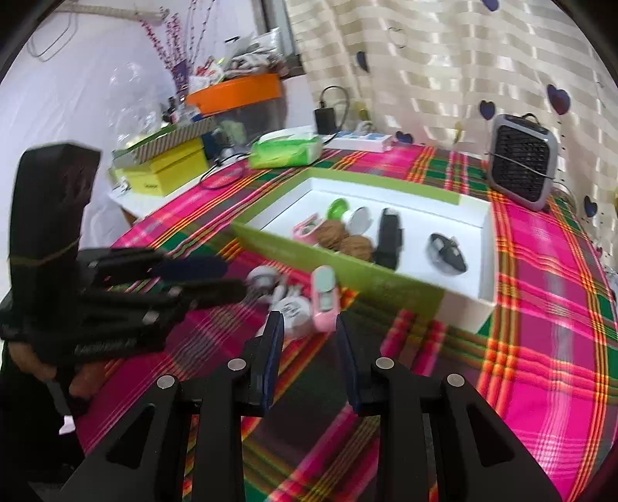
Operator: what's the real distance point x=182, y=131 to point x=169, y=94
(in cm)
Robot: 75 centimeters.
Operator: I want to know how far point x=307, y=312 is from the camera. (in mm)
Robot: 161 millimeters.
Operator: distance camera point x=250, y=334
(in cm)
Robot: 17 centimeters.
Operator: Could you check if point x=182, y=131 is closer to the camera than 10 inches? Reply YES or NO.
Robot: NO.
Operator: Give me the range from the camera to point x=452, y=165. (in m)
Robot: 0.38 meters.
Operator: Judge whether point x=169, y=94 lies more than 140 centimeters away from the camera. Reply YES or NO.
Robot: NO.
